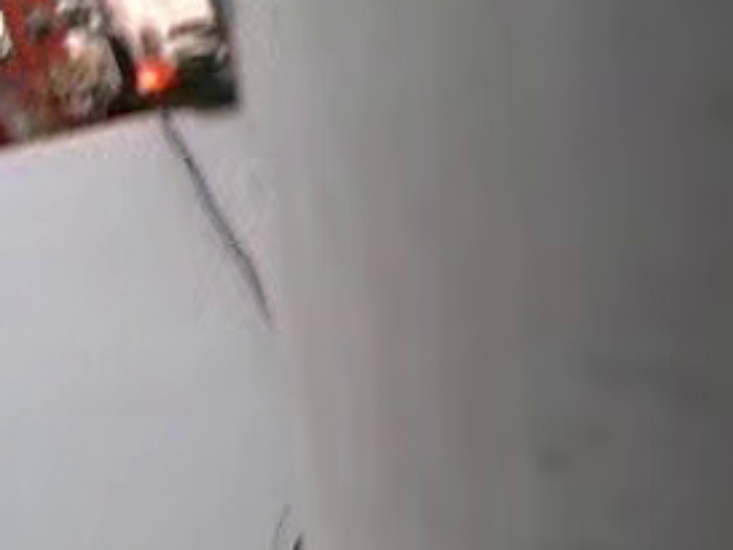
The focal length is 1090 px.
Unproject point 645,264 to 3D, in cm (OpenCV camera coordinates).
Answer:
(1.2, 0.0, 4.7)

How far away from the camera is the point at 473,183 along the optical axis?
0.05m

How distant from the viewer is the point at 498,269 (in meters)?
0.05

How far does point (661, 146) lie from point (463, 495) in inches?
0.78

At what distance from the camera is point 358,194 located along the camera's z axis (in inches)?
2.10

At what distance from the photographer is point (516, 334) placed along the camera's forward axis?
50 mm

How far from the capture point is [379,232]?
5.3 centimetres

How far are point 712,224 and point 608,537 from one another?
0.02 metres

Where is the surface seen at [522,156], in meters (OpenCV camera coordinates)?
(0.007, -0.005, 0.048)

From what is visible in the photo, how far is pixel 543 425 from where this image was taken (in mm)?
50

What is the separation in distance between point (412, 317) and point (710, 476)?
1.6 centimetres

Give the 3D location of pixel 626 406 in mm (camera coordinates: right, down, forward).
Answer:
(12, 6, 48)

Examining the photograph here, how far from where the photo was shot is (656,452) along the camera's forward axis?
4.8 cm

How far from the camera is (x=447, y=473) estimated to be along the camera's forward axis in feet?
0.18

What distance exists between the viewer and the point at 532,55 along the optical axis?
0.05 meters
